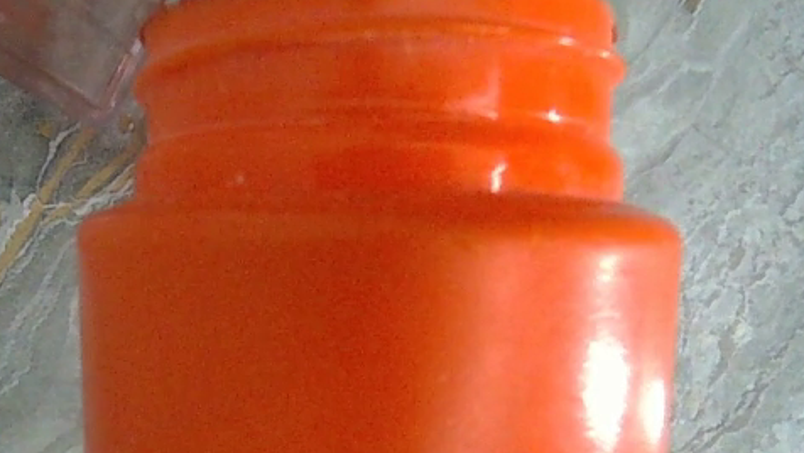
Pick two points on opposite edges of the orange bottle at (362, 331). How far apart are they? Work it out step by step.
True span ≈ 5.3 cm
Opposite edges: (83, 331), (674, 331)
Span in the image = 674 - 83 = 591 px
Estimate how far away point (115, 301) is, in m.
0.056
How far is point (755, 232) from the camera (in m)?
0.140
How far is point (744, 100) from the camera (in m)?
0.139
